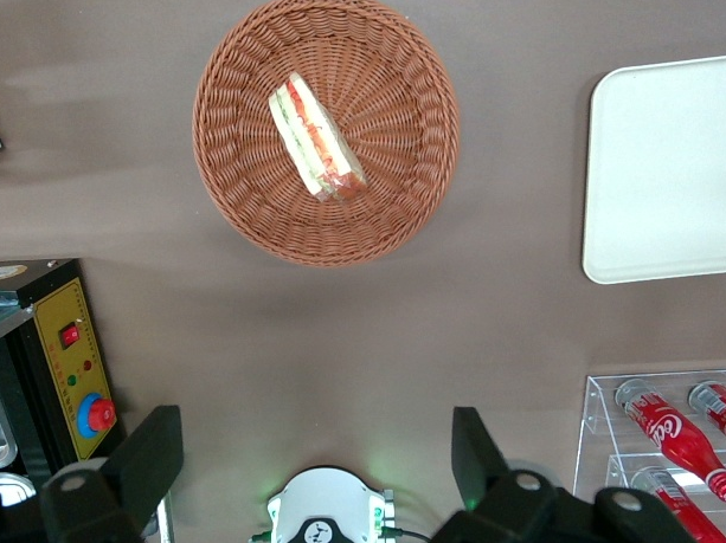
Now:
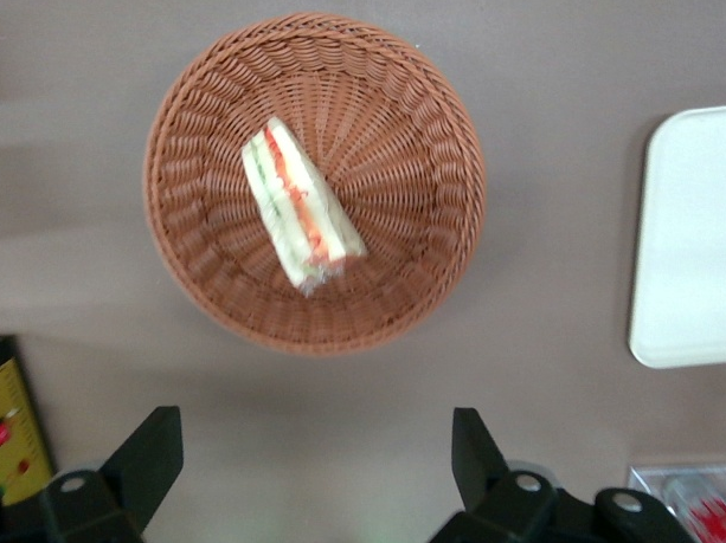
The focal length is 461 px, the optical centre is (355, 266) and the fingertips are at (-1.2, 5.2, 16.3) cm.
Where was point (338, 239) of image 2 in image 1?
[345, 161]
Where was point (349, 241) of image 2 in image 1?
[354, 167]
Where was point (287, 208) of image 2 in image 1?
[305, 139]
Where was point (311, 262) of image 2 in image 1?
[325, 177]
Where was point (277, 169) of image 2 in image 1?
[298, 111]
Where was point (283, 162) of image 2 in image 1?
[302, 106]
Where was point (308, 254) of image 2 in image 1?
[322, 171]
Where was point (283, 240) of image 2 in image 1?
[303, 162]
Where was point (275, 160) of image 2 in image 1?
[296, 104]
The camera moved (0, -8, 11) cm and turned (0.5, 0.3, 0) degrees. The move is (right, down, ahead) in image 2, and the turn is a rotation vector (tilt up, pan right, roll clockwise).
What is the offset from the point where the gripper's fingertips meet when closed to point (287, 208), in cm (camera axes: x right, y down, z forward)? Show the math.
Same point in image 1: (305, 139)
Lens distortion: small
Corrected for the turn = (305, 139) rotated by (-0.5, -0.3, 0) degrees = (303, 143)
Shift in y = 143 − 208 = -65 px
Pixels from centre = 143 − 266 = -123 px
Depth = (focal length × move down − pixels from centre × move ahead) / shift = (461 × (-8) − (-123) × 11) / (-65) = (-3688 − (-1353)) / (-65) = -2335 / (-65) = 35.9 cm
Right of the camera = (x − centre x) × depth / focal length = (287 − 355) × 35.9 / 461 = -5.3 cm
Down from the camera = (y − centre y) × depth / focal length = (208 − 266) × 35.9 / 461 = -4.5 cm
Offset = (right, down, depth) − fingertips = (-5.3, -4.5, 35.9) − (-1.2, 5.2, 16.3) = (-4.1, -9.7, 19.6) cm
Would the fingertips close on that exact spot? no
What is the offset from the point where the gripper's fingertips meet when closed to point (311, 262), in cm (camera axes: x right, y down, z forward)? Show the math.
Same point in image 1: (325, 177)
Lens distortion: small
Corrected for the turn = (325, 177) rotated by (-0.5, -0.3, 0) degrees = (323, 181)
Shift in y = 181 − 262 = -81 px
Pixels from centre = 181 − 266 = -85 px
Depth = (focal length × move down − pixels from centre × move ahead) / shift = (461 × (-8) − (-85) × 11) / (-81) = (-3688 − (-935)) / (-81) = -2753 / (-81) = 34.0 cm
Right of the camera = (x − centre x) × depth / focal length = (311 − 355) × 34.0 / 461 = -3.2 cm
Down from the camera = (y − centre y) × depth / focal length = (262 − 266) × 34.0 / 461 = -0.3 cm
Offset = (right, down, depth) − fingertips = (-3.2, -0.3, 34.0) − (-1.2, 5.2, 16.3) = (-2.0, -5.5, 17.7) cm
Would the fingertips close on that exact spot? no
